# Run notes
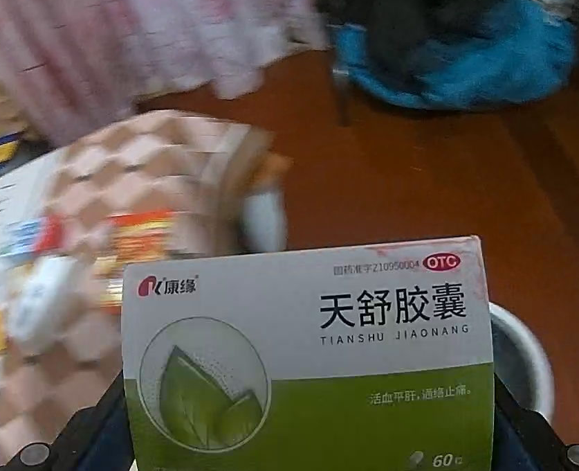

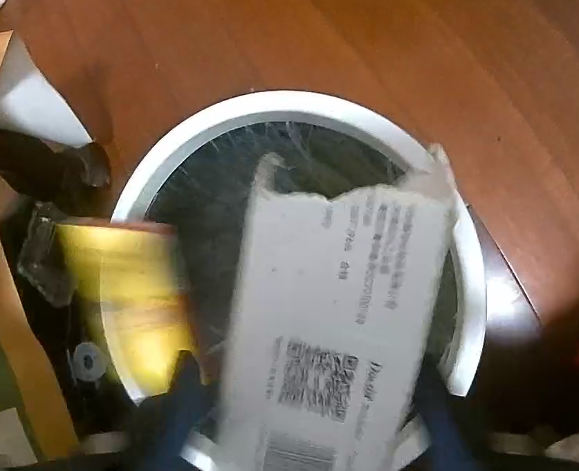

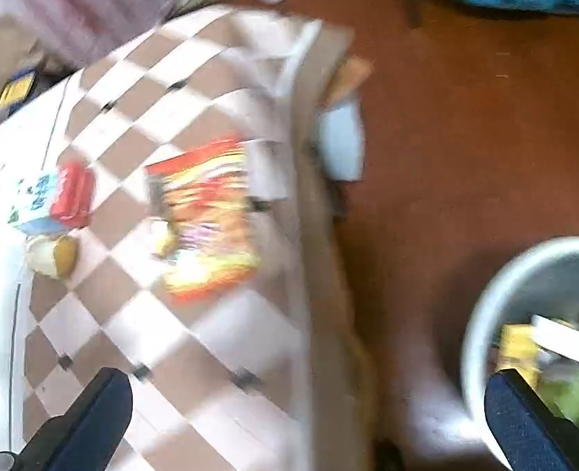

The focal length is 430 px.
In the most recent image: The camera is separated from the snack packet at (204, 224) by 275 mm.
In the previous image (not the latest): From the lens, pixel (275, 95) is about 245 mm away.
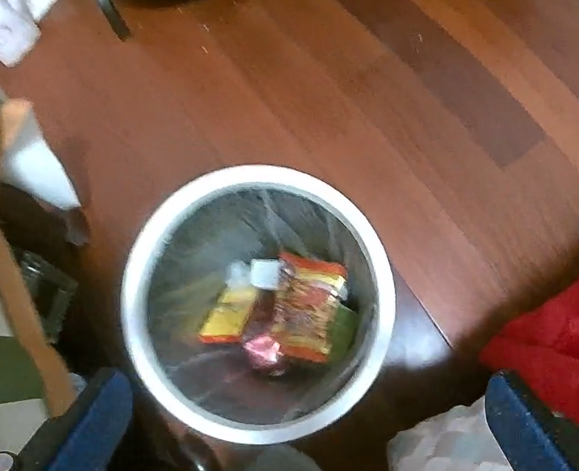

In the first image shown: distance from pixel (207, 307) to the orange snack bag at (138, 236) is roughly 347 mm
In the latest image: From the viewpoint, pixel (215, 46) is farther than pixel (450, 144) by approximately 126 mm.
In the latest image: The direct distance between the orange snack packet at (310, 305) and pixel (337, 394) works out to 123 mm.
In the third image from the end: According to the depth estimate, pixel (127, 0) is 651 mm from the camera.
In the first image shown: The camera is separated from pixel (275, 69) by 1233 mm.
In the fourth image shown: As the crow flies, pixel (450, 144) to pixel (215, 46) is 485 mm.
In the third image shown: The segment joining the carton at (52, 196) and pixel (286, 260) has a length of 207 mm.
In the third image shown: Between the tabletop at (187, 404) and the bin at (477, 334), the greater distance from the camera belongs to the bin.
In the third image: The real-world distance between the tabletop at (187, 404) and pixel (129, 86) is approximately 293 mm.
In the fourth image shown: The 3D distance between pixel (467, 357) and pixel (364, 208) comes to 275 mm.
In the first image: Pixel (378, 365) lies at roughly 85 mm from the camera.
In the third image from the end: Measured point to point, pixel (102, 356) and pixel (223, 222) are 291 mm apart.
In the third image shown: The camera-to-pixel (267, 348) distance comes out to 258 mm.
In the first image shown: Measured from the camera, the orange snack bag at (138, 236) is 412 mm away.
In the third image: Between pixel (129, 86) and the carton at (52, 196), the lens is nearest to the carton at (52, 196).
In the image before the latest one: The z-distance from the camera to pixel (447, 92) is 749 mm.
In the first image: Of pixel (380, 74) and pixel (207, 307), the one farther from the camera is pixel (380, 74).
